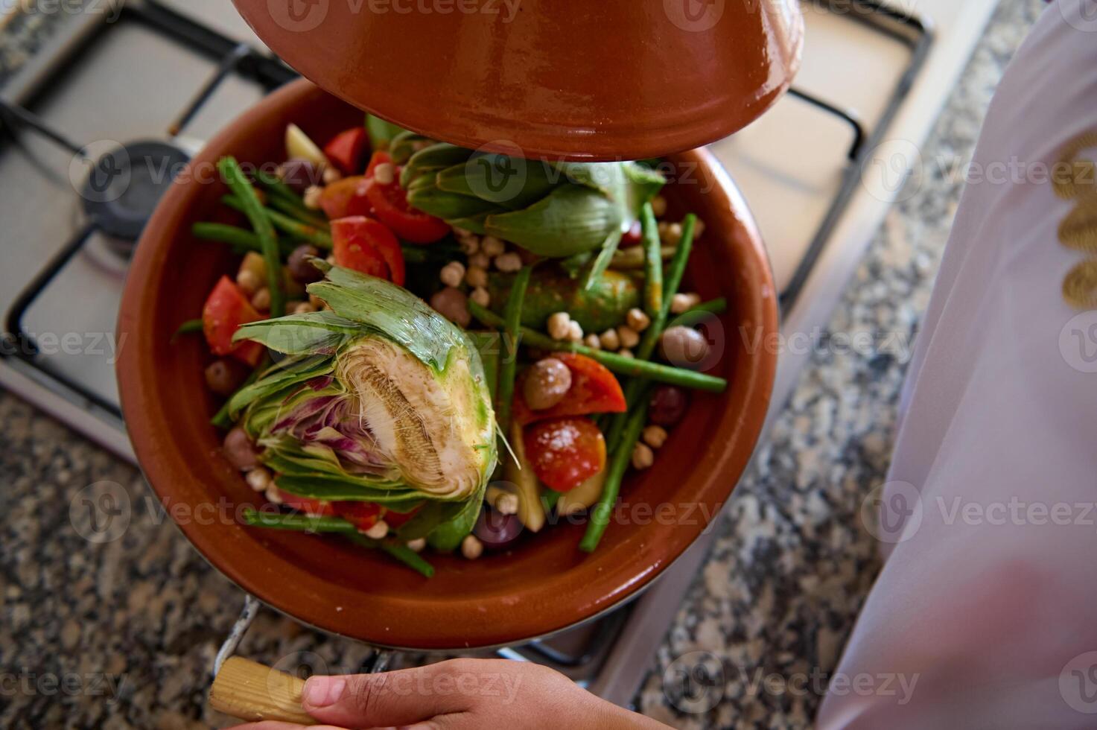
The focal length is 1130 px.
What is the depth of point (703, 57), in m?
0.381
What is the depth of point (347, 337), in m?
0.409
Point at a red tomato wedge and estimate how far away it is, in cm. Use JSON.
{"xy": [579, 394], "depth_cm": 49.8}
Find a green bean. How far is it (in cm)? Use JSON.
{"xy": [609, 358], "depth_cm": 50.9}
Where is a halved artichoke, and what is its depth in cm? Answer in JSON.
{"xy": [374, 405], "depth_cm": 41.7}
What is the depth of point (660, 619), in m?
0.582
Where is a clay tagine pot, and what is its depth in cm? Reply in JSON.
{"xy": [457, 584], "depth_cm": 47.7}
